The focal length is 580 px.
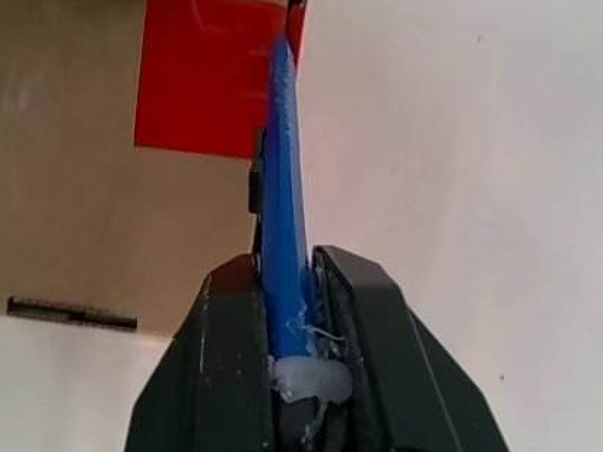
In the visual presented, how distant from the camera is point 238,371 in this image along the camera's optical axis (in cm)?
6.3

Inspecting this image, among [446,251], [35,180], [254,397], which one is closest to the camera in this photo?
[254,397]

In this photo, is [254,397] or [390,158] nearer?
[254,397]

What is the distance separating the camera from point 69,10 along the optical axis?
0.458 ft

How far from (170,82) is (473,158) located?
126mm

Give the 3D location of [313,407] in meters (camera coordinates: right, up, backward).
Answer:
(0.001, -0.021, -0.065)

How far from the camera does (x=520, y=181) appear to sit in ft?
0.722

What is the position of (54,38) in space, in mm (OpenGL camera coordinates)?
(-62, 47, -138)

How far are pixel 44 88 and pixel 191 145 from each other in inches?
1.55

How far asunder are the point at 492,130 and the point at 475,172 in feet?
0.059

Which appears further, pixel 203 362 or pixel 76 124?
pixel 76 124

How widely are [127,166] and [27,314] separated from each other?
0.137 ft

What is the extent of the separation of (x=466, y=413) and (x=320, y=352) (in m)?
0.018

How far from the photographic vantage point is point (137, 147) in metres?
0.136

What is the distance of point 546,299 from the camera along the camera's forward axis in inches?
8.52

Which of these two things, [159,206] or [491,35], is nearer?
[159,206]

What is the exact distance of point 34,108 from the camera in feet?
0.443

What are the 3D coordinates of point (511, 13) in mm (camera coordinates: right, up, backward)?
(82, 83, -227)

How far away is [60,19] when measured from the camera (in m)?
0.139

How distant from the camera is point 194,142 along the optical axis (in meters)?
0.137

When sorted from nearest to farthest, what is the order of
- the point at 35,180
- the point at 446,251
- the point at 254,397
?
the point at 254,397 < the point at 35,180 < the point at 446,251

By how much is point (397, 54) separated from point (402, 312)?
0.554 feet

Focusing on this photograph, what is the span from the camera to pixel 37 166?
0.436ft
